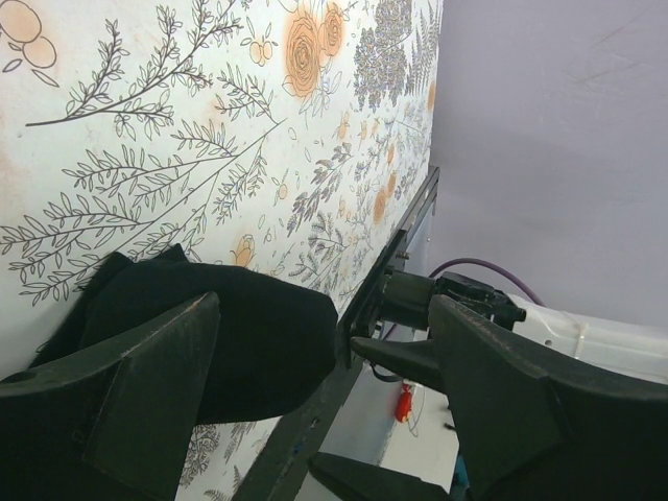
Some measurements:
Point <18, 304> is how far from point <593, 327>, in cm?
46.0 centimeters.

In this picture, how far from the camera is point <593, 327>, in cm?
40.3 centimeters.

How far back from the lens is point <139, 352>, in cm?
9.1 centimeters.

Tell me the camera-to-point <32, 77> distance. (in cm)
10.8 centimeters.

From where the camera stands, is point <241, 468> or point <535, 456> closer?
Point <535, 456>.

